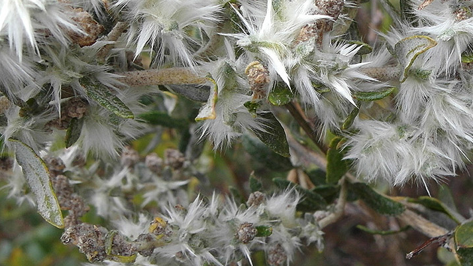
viewer distance to the small green leaflet located at (x=38, y=182): 22.7 cm
the small green leaflet located at (x=38, y=182) / pixel (x=435, y=142) distance: 10.0 cm
pixel (x=106, y=136) distance from lens: 23.8 cm
pixel (x=209, y=46) z distance from camera: 23.2 cm
pixel (x=435, y=142) depth: 23.1 cm
camera-to-pixel (x=457, y=127) distance: 22.5 cm
